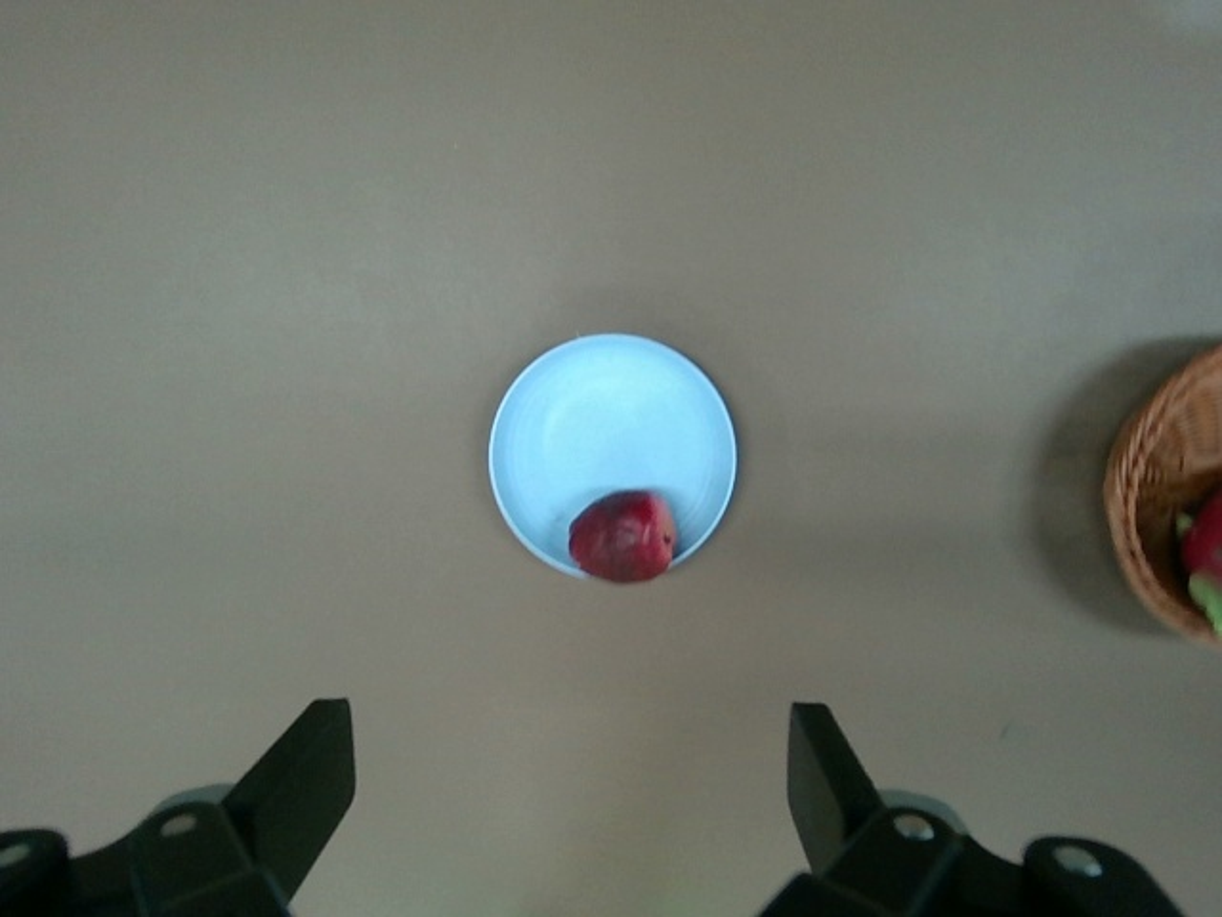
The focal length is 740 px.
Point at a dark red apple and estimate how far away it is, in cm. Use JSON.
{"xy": [621, 539], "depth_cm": 56.6}
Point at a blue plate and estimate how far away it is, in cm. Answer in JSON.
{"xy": [613, 411], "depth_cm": 60.7}
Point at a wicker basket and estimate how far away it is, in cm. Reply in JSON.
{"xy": [1165, 467], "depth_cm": 58.1}
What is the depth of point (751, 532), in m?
0.62
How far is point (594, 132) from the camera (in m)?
0.58
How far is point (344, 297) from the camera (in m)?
0.60
